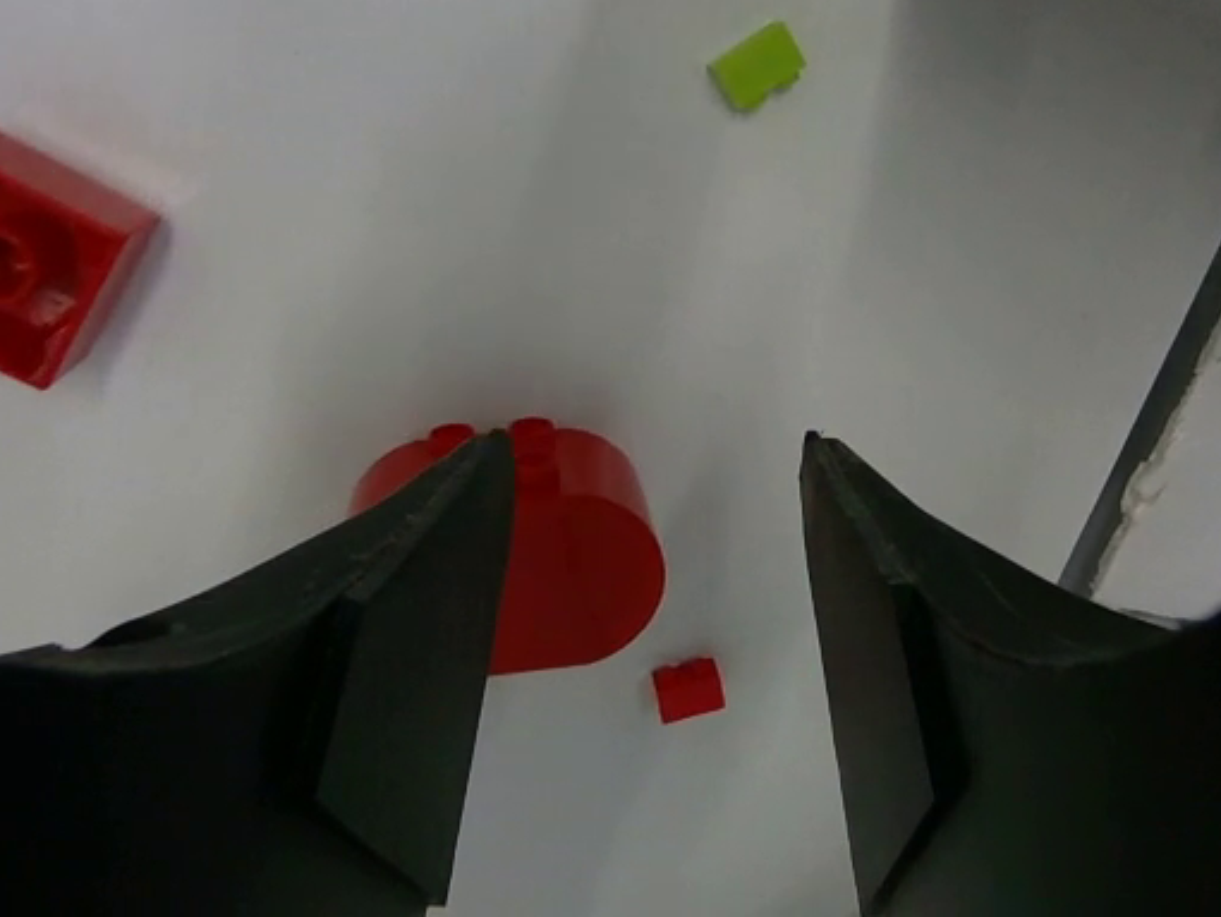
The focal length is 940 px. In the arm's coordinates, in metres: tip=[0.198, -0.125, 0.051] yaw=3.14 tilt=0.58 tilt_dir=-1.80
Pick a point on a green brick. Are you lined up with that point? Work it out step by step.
Green brick: at (764, 65)
Going straight down, the gripper lands at: (627, 356)
Gap right in the image ≈ 0.029 m
Gap up in the image ≈ 0.059 m
Image right, in the arm's axes = (cos(yaw), sin(yaw)) = (cos(3.14), sin(3.14)) = (-1.000, 0.002)
Image up, in the arm's axes = (-sin(yaw), cos(yaw)) = (-0.002, -1.000)
Move = gap right · image right + gap up · image up = 0.029 · (-1.000, 0.002) + 0.059 · (-0.002, -1.000) = (-0.029, -0.059) m
New position = tip + move = (0.198, -0.125) + (-0.029, -0.059) = (0.169, -0.184) m
Length of the move = √((-0.029)² + (-0.059)²) = 0.066 m
Lined up (within 0.02 m)? 0.066 ≥ 0.02, so no
